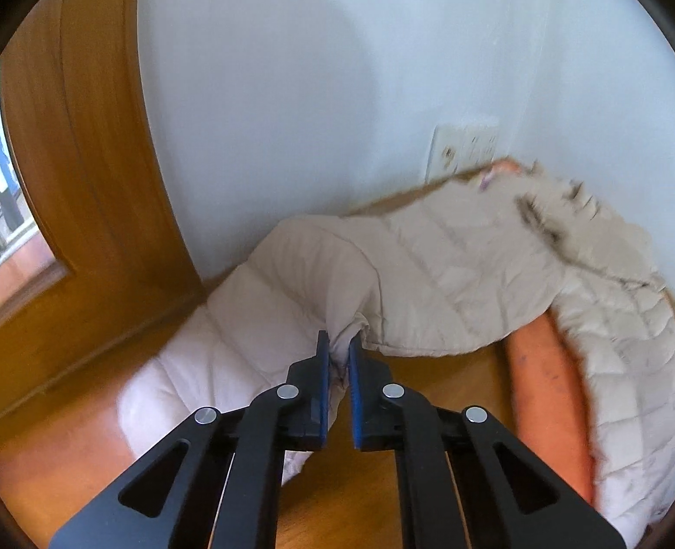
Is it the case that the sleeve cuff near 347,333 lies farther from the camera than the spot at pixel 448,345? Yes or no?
No
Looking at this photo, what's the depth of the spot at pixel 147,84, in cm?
Approximately 12 cm
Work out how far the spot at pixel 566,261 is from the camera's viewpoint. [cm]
Approximately 21 cm
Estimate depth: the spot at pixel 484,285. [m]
Approximately 0.20 m
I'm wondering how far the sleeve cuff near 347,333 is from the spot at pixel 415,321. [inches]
Approximately 3 in
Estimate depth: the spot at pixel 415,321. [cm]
Approximately 17 cm
